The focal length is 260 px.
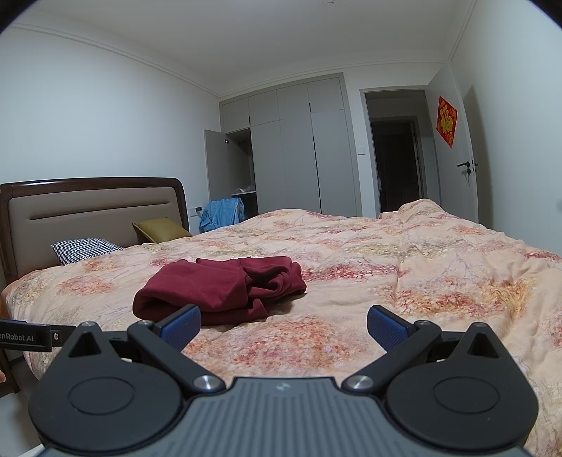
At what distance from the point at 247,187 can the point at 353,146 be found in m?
1.690

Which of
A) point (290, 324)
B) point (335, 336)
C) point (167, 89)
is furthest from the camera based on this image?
point (167, 89)

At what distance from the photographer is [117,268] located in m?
0.736

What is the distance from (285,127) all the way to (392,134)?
212.6 cm

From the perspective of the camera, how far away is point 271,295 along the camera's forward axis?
37.6 cm

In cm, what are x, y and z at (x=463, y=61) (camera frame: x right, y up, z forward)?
(193.9, 200.0, 179.0)

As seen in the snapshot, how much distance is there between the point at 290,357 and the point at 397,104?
4.399 metres

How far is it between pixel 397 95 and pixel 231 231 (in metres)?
2.773

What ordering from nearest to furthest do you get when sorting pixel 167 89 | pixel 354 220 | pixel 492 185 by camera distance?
pixel 354 220, pixel 492 185, pixel 167 89

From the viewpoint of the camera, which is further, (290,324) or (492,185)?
(492,185)

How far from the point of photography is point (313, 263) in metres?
0.653

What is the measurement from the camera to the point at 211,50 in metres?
2.367

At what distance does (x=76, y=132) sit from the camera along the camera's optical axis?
1469 mm

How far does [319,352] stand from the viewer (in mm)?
248

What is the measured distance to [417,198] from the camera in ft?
13.111

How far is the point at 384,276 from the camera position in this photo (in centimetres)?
45.4

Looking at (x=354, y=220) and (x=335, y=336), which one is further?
(x=354, y=220)

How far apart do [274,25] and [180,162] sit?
73.89 inches

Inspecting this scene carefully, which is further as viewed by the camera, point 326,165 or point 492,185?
point 326,165

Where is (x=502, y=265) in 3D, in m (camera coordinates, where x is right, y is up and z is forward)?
(0.413, -0.038, 0.369)

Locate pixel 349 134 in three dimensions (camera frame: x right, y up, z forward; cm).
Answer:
(76.3, 131.6, 283.3)

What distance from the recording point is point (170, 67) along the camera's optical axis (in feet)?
7.681

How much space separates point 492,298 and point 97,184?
7.105 feet
